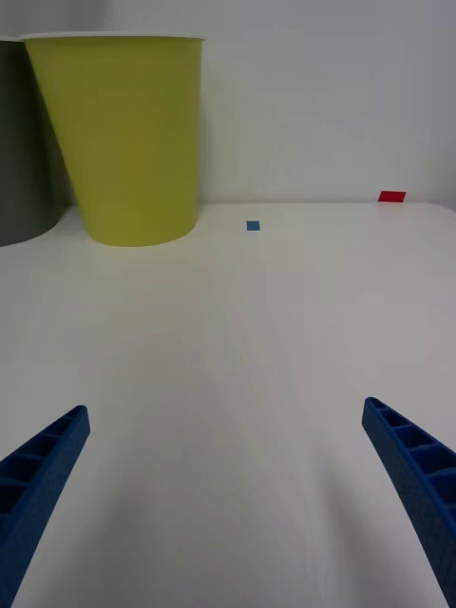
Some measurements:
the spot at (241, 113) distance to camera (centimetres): 55.2
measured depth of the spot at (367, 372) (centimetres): 28.3
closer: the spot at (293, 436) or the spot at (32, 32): spot at (293, 436)
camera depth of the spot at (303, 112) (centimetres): 54.7
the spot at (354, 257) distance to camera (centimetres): 44.8
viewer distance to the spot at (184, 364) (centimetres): 30.0
